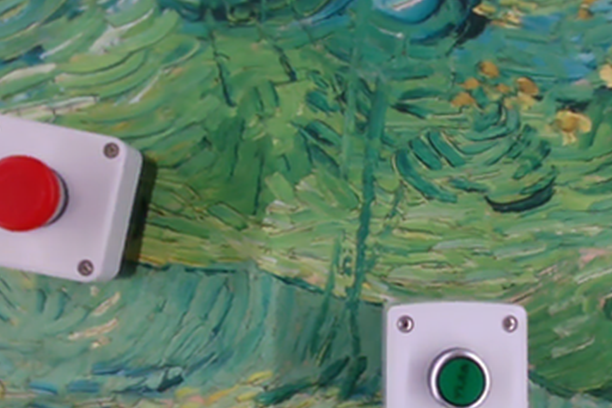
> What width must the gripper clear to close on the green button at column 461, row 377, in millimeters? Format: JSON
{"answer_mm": 23}
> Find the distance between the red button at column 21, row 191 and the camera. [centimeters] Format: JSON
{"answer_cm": 35.6}
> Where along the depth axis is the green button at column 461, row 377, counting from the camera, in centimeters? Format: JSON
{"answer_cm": 37.1}
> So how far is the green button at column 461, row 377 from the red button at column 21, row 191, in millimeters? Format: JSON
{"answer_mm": 221}
